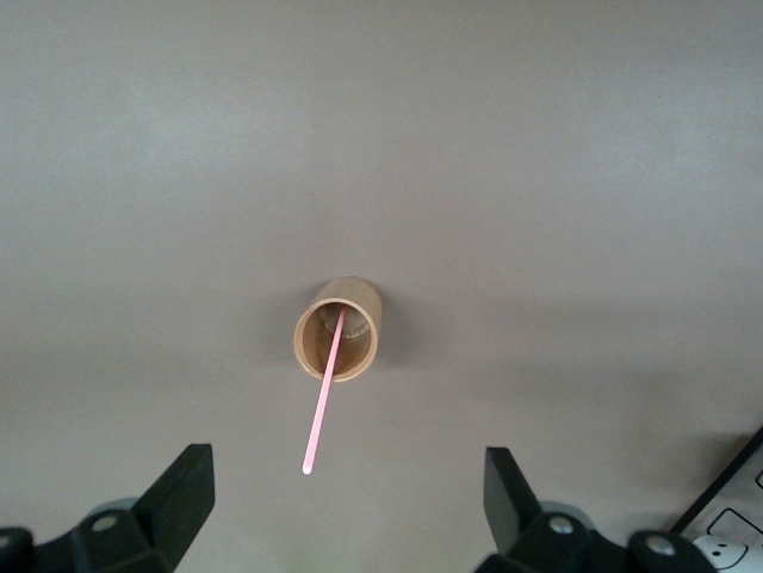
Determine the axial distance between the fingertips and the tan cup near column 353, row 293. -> about 30.5 cm
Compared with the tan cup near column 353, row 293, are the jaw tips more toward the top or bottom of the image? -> bottom
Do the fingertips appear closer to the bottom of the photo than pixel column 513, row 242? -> yes
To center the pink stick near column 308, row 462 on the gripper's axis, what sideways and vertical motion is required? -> left by 4.9 cm; down by 10.4 cm
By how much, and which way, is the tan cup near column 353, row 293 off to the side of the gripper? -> left by 1.7 cm
